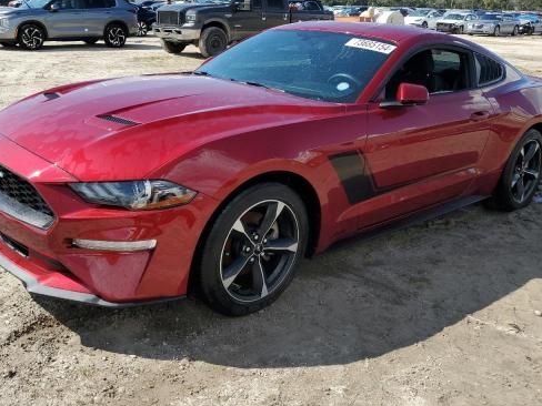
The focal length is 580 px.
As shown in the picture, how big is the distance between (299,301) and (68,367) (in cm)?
136

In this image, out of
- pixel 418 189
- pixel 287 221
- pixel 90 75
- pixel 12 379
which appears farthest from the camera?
pixel 90 75

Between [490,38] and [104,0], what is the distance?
83.4 ft

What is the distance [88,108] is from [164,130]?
0.64m

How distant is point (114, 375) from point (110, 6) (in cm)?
1690

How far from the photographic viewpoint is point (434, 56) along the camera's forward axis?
4.24m

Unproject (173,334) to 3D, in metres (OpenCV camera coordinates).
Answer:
(-0.51, 0.69, 3.03)

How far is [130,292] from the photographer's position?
270 cm

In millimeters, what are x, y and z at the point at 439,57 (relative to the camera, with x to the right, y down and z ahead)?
(1247, -1084, 4290)

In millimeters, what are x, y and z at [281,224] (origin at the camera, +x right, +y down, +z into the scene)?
(59, 123, 3301)

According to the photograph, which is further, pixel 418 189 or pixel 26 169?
pixel 418 189

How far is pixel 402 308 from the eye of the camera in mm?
3468

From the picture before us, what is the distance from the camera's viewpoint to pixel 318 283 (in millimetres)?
3686

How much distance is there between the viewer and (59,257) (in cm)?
263

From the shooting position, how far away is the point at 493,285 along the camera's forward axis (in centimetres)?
384

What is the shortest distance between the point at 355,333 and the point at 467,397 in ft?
2.17

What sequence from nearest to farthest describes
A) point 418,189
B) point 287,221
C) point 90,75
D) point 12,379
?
point 12,379 → point 287,221 → point 418,189 → point 90,75

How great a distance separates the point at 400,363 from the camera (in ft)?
9.69

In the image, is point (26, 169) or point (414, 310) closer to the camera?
point (26, 169)

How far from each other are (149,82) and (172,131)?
1.12 meters

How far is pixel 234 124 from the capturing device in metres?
3.00

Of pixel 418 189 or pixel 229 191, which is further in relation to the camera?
pixel 418 189

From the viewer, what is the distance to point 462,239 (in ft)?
15.0
